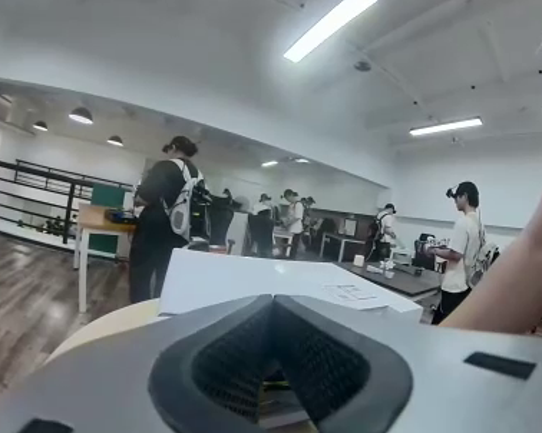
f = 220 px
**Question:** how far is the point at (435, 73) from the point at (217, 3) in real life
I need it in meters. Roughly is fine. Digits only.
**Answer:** 3.4

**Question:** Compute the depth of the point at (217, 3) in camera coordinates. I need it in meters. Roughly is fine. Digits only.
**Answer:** 2.1

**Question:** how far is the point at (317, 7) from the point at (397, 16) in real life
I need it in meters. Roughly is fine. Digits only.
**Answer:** 1.0

